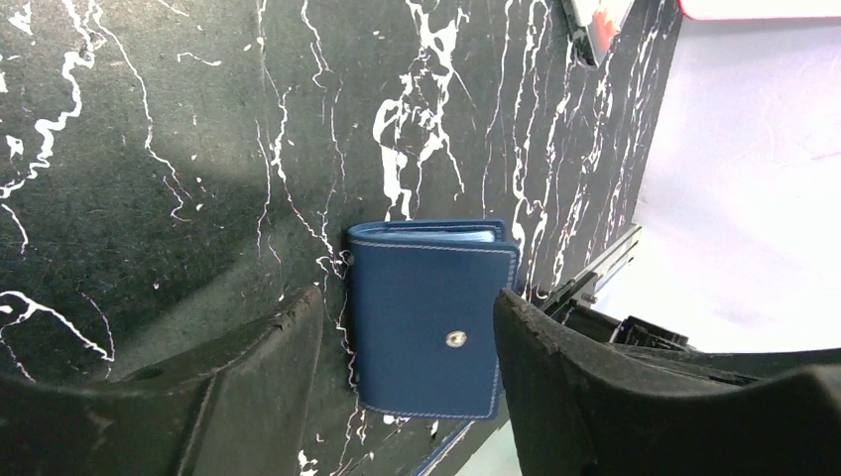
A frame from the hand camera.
Query: How deep is the card holder near (431, 317) relative to the fingertips, in the gripper's pointing direction? Answer in centimetres. No need to be exact. Return JSON.
Result: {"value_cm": 2}
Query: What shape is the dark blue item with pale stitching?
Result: It is roughly rectangular, with slightly rounded corners.
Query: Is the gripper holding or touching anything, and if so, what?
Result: The gripper's two fingers are on either side of a dark blue wallet-like item, but it isn't clear whether they are touching it.
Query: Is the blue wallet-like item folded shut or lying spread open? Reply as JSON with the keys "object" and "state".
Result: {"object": "blue wallet-like item", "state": "folded shut"}
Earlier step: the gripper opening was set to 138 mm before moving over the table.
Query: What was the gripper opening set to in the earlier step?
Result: The gripper opening was set to 138 mm.
Query: Where's the card holder near (431, 317) relative to the claw, left or right? Return JSON.
Result: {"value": "right"}
